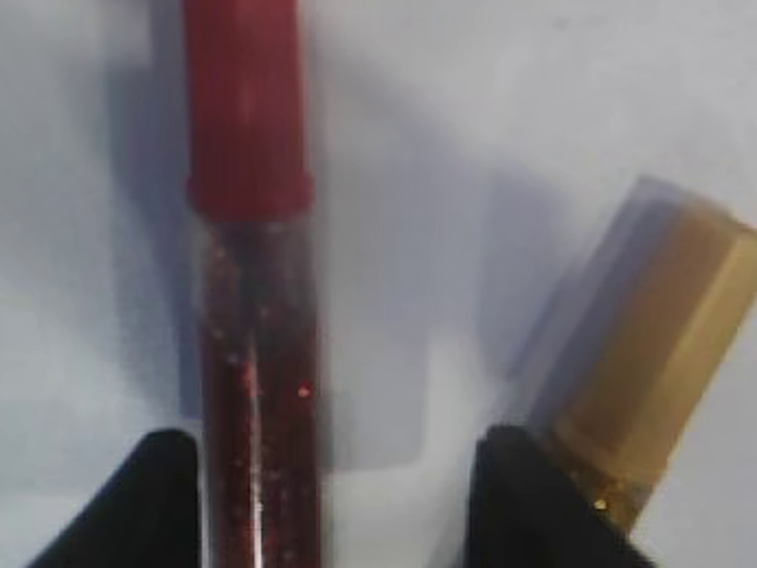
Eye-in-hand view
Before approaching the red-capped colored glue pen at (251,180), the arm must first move 1.0 cm left and 3.9 cm up.
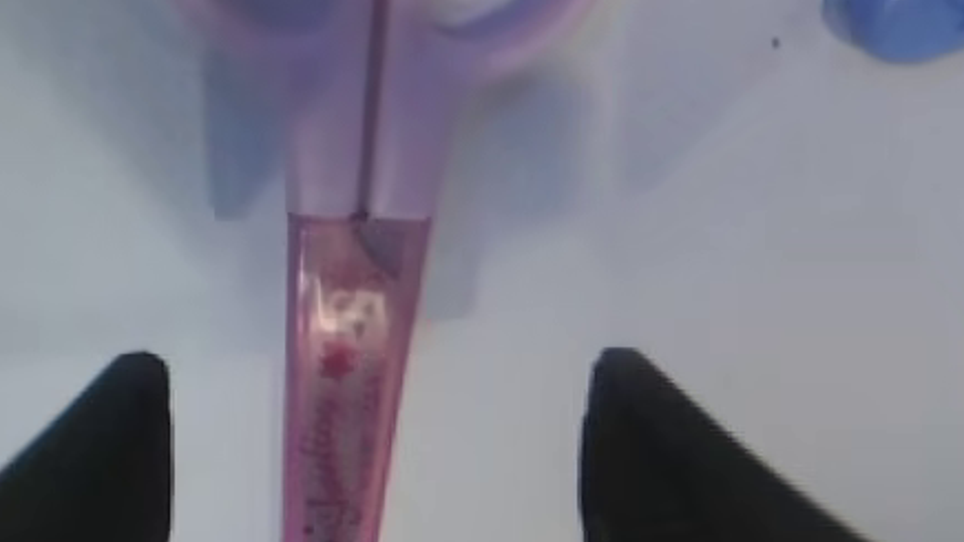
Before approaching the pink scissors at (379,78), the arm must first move 0.0 cm left and 3.5 cm up.
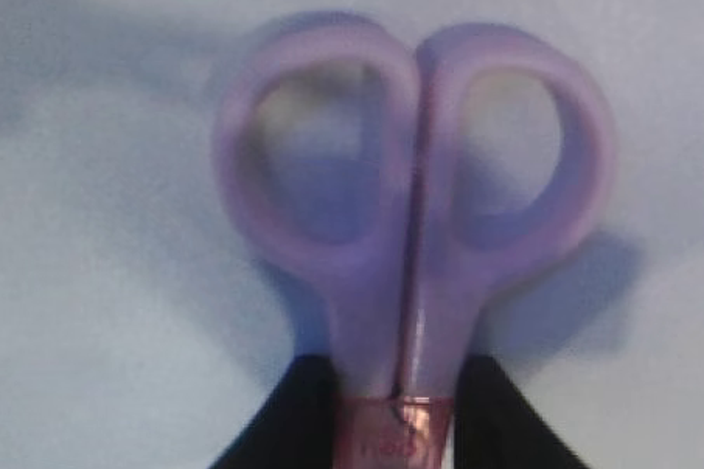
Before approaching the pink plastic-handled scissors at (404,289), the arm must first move 0.1 cm right and 2.5 cm up.
